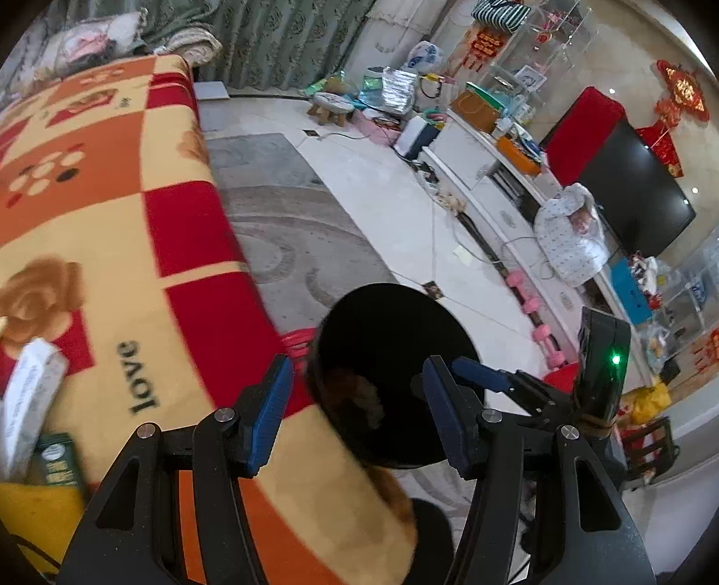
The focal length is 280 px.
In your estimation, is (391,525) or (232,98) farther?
(232,98)

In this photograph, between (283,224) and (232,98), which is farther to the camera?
(232,98)

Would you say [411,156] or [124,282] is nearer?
[124,282]

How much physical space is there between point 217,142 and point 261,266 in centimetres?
89.6

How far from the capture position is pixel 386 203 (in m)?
1.45

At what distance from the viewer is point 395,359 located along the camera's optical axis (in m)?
0.40

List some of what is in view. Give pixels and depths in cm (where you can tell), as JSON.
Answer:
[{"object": "white box", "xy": [33, 388]}, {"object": "green packet", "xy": [56, 461]}, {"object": "grey rug", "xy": [288, 234], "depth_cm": 110.6}, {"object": "yellow sponge", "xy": [38, 511]}, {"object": "blanket", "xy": [110, 201]}, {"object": "dark television", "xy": [634, 192]}]

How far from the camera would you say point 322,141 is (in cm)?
158.3

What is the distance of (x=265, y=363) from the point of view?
0.23 m

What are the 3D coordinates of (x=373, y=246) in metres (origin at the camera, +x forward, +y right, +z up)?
(1.229, 0.062, 0.203)

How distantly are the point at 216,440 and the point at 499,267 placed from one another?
1740 millimetres

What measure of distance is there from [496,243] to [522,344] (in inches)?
24.61

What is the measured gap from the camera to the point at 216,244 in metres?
0.27

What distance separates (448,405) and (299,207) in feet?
4.10

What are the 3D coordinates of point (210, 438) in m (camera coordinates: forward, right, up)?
(0.063, -0.042, -0.041)

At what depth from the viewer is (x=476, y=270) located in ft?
4.74

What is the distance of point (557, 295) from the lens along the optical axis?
1306 mm

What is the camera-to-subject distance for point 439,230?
1510 mm
